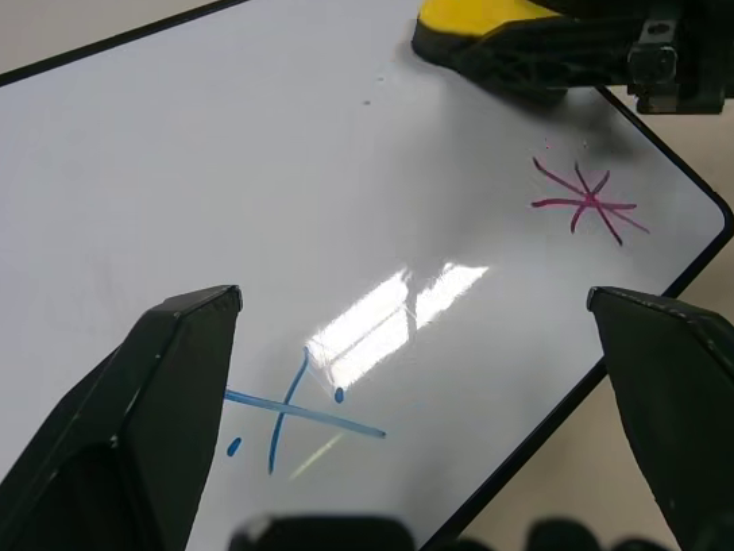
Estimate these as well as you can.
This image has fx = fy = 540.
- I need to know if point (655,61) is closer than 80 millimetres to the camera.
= No
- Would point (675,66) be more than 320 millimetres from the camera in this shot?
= No
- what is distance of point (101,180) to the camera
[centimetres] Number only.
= 16.6
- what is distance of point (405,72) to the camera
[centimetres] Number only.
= 21.7
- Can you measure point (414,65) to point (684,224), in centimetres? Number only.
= 13.1
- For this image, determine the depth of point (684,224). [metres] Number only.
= 0.219
